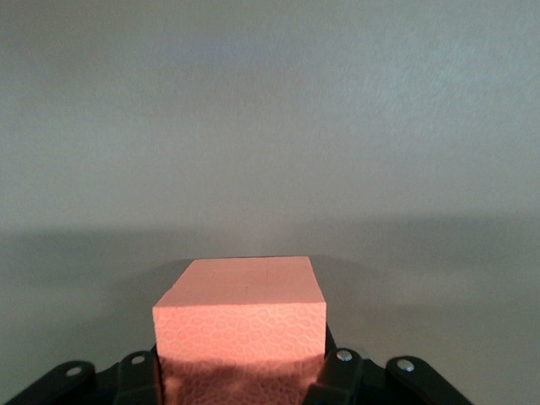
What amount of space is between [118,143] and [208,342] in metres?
0.13

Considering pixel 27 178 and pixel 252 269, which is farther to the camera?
pixel 27 178

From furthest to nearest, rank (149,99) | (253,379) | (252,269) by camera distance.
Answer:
(149,99) → (252,269) → (253,379)

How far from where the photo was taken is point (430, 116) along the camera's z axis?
18.4cm

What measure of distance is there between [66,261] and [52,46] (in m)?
0.12

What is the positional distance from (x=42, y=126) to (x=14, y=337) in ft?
0.43

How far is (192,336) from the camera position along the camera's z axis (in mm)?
112

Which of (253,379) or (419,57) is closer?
(253,379)

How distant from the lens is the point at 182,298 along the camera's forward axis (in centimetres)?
11.9

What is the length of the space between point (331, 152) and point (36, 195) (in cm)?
17.5

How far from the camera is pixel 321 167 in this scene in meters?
0.19

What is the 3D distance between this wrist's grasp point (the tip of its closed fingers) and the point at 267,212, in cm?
6.2

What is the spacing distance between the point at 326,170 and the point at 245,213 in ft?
0.17

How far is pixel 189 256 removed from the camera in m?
0.19

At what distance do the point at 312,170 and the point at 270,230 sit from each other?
0.04 meters

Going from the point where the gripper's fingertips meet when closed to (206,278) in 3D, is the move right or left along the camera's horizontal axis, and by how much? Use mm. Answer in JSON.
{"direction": "left", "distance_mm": 19}

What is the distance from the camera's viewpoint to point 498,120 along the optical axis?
18.4 centimetres

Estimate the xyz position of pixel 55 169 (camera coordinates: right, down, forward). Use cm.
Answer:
(-12.7, -2.0, 19.0)

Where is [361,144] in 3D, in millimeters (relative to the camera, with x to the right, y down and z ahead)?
(51, -34, 186)

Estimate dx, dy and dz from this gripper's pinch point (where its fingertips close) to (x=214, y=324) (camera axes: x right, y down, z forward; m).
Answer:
(-0.009, -0.018, -0.052)

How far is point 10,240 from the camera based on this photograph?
0.641ft

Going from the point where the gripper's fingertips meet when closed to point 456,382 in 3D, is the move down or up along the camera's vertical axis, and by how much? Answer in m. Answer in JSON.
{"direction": "down", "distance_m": 0.051}

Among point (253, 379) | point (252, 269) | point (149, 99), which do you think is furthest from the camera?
point (149, 99)

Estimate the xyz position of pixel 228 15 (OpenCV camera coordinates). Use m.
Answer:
(-0.024, -0.104, 0.179)

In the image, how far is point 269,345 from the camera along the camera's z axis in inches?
4.43

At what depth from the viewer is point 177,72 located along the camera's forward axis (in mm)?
182
